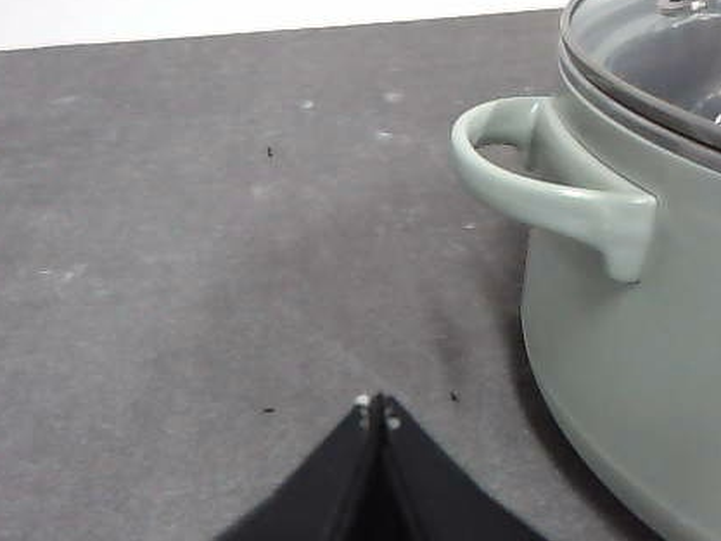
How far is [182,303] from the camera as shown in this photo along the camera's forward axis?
37.9 cm

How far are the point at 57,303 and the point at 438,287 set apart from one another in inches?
7.25

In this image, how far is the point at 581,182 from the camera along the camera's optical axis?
214mm

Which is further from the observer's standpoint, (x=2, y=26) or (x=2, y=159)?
(x=2, y=26)

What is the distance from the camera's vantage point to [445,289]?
0.377m

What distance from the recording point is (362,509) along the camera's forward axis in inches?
4.14

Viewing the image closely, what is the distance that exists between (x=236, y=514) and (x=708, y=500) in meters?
0.152

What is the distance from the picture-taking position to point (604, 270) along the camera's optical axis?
22.1cm

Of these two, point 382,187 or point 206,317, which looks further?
point 382,187

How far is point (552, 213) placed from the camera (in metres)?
0.207

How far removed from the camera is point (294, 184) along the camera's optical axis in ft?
1.567

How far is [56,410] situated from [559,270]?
20.8cm

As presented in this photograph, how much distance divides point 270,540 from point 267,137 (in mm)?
471

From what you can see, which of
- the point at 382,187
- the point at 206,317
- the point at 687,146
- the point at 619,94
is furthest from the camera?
the point at 382,187

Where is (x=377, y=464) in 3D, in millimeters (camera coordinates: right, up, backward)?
(2, -27, -109)

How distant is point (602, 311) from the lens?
22.7 cm

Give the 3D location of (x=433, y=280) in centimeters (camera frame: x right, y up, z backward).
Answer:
(3.6, -0.5, -38.3)

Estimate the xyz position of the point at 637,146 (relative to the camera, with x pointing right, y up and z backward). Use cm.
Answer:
(7.0, 3.2, -19.9)

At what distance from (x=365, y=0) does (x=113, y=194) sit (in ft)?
1.249

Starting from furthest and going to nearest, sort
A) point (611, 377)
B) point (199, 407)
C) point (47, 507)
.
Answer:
1. point (199, 407)
2. point (47, 507)
3. point (611, 377)

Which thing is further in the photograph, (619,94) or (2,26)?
(2,26)

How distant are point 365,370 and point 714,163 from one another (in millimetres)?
184

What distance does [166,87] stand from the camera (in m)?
0.633
